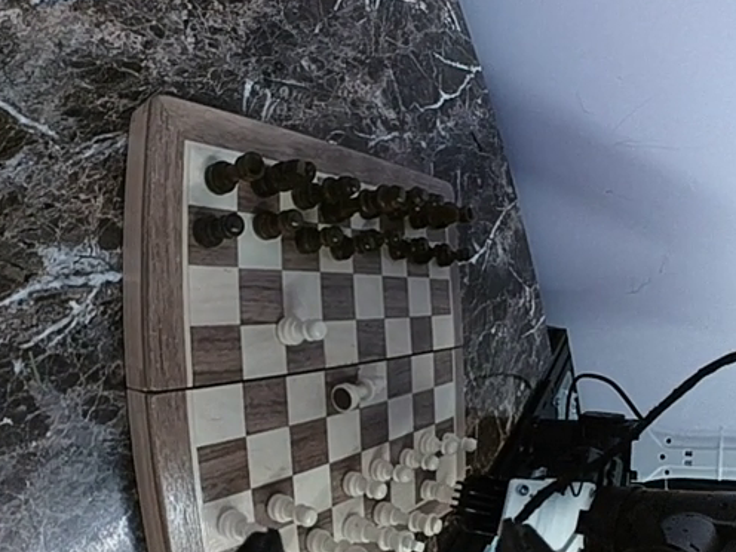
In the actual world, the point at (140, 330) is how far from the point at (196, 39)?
roughly 17.5cm

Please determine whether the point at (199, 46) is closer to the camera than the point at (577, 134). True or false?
true

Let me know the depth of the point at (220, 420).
roughly 24.0cm

